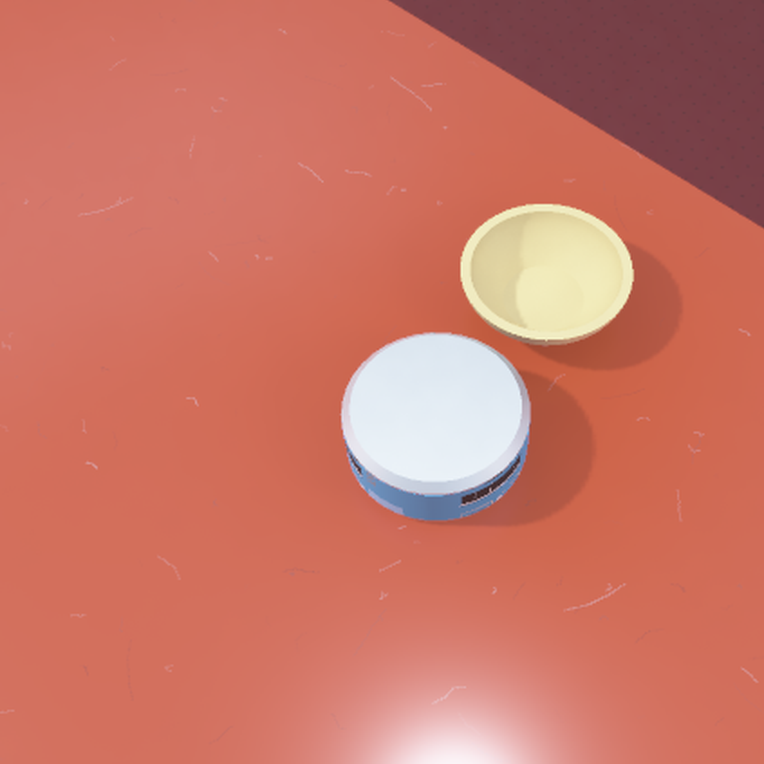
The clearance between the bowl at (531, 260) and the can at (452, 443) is 1.4 centimeters.
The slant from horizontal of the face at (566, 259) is 42 deg.
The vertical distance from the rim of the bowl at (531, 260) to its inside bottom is 2.3 centimeters.
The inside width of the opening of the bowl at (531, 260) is 7.5 centimeters.
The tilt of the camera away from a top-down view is 33 deg.
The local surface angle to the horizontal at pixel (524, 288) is 0 deg.
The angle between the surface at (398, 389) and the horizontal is 0 deg.
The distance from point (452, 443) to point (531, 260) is 13.5 centimeters.
